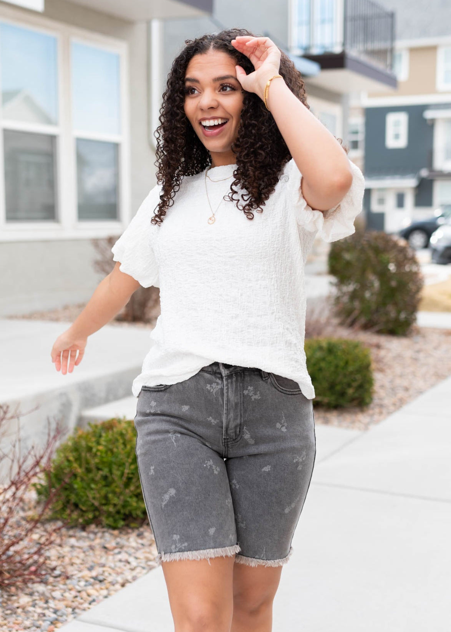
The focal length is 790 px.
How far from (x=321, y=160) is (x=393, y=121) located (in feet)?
114

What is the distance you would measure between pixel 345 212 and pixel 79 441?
2.27 meters

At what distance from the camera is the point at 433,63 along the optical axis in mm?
33531

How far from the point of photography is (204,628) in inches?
69.1

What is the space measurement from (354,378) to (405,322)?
140 inches

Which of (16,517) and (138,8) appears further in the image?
(138,8)

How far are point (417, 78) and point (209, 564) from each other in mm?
34679

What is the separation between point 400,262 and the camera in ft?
29.8

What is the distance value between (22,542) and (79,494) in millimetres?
329

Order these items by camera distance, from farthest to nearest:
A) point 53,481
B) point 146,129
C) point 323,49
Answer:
1. point 323,49
2. point 146,129
3. point 53,481

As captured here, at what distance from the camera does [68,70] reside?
338 inches

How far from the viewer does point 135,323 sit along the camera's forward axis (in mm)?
8102

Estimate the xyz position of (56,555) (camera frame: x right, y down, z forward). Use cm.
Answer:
(-72, 102, 336)

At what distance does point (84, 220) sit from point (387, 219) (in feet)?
90.7

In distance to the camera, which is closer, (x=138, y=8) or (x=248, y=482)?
(x=248, y=482)

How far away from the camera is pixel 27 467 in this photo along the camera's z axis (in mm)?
3980

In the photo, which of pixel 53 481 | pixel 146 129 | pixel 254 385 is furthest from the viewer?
pixel 146 129

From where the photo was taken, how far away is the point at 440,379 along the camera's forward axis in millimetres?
7262

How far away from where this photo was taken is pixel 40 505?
3908 millimetres

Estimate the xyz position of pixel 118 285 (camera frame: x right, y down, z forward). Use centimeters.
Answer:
(-30, -8, 219)

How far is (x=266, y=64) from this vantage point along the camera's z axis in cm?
186

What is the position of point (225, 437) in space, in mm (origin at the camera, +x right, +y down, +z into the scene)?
(0, 290, 1882)

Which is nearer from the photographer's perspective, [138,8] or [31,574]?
[31,574]
